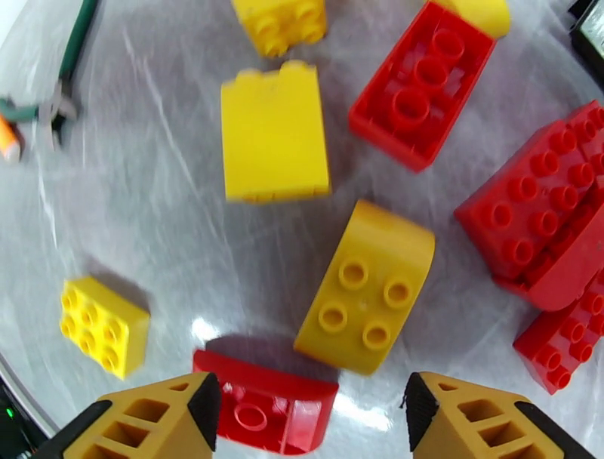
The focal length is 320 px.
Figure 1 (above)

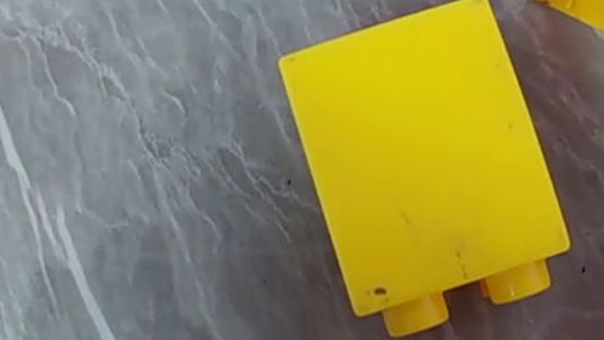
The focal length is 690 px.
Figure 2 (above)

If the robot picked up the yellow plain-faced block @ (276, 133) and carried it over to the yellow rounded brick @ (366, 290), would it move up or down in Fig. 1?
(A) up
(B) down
(B) down
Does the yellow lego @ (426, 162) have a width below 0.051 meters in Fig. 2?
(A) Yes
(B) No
(A) Yes
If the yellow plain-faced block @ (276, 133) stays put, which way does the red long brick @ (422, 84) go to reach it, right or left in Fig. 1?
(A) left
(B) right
(A) left
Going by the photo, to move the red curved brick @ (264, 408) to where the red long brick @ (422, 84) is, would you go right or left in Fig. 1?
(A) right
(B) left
(A) right
